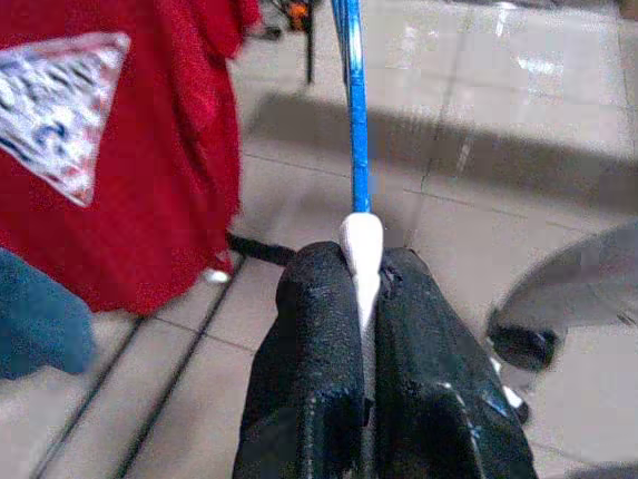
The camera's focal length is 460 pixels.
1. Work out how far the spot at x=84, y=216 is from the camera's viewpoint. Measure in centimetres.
66.0 cm
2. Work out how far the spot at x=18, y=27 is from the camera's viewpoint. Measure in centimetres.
45.4 cm
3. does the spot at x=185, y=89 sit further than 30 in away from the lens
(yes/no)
No
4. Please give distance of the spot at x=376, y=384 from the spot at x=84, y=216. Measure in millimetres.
694 mm
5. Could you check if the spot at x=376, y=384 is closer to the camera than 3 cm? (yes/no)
No
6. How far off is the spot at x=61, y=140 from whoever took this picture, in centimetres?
56.2 cm
